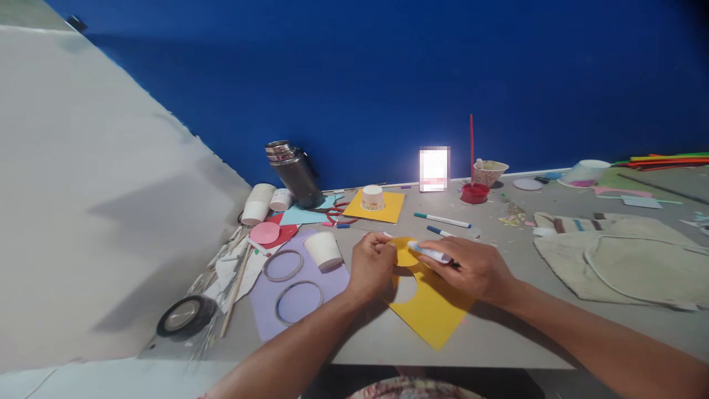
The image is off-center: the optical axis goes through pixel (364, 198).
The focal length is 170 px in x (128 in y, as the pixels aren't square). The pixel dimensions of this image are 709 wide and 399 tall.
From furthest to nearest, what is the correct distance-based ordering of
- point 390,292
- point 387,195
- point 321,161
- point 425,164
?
point 321,161 → point 387,195 → point 425,164 → point 390,292

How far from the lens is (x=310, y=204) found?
1.744 ft

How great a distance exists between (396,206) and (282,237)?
0.319 metres

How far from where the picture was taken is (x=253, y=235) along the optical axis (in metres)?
0.455

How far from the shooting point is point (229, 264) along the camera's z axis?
0.399 metres

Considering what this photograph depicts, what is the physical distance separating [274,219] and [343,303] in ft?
1.235

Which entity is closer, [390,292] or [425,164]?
[390,292]

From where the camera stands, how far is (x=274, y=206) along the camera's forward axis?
0.512 meters

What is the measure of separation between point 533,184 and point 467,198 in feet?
0.691

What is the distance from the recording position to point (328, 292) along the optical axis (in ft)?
1.031

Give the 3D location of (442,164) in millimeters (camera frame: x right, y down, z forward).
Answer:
(217, -124, 486)

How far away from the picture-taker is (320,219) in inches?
19.07

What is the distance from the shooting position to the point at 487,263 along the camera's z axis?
0.673 ft

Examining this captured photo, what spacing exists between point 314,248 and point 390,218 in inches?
8.04

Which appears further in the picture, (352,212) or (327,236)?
(352,212)

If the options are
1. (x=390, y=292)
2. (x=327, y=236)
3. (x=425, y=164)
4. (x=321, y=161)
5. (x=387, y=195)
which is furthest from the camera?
(x=321, y=161)

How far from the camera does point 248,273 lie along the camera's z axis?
0.373 m

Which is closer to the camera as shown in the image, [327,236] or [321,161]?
[327,236]

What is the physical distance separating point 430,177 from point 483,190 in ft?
0.461

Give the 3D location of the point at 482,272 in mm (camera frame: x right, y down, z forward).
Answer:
(137, 114, 202)

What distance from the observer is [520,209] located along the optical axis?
1.395 feet

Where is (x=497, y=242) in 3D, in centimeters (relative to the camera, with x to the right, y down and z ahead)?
(27.4, 12.1, 36.1)

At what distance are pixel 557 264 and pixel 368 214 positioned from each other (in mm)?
374
